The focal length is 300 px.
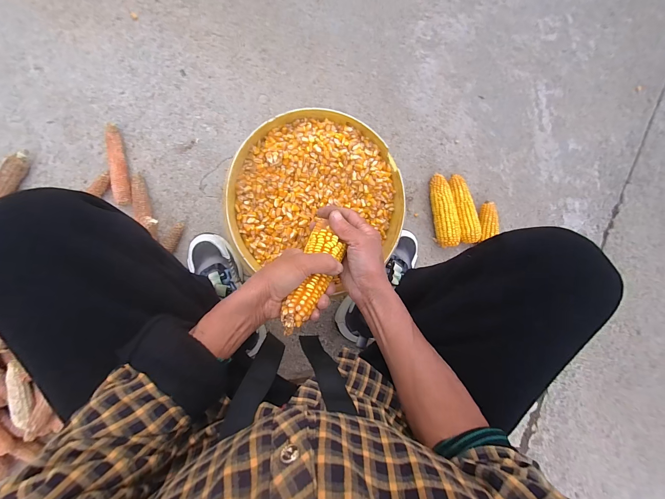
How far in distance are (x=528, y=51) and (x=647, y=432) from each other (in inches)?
40.89

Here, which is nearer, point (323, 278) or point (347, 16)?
point (323, 278)

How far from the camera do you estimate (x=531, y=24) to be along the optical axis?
760mm

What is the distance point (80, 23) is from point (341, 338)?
0.89 meters

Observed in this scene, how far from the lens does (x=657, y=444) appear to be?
2.575 feet

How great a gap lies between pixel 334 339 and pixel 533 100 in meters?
0.77

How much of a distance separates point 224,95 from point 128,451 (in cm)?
65.7

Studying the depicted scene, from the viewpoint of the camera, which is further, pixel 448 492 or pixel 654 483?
pixel 654 483

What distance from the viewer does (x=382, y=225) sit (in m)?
0.46

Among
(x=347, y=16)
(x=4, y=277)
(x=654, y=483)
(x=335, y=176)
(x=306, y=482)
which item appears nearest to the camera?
(x=306, y=482)

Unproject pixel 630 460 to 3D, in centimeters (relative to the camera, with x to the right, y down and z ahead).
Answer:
(79.7, 56.5, 79.8)

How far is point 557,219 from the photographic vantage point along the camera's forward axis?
0.77 m

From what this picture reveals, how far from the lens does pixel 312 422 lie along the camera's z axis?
21.5 centimetres

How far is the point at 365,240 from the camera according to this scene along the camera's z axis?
356 mm

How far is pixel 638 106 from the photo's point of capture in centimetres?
81.6

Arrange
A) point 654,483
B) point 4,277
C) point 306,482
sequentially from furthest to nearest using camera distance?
point 654,483 > point 4,277 > point 306,482

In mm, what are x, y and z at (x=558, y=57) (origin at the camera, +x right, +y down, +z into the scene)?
(588, -499, 776)

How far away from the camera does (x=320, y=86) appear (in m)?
0.70

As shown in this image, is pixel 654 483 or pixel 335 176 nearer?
pixel 335 176

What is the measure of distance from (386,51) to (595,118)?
59.8 centimetres

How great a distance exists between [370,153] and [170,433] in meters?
0.40

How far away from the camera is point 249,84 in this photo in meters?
0.67

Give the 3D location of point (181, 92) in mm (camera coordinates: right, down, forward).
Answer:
(-328, -339, 646)
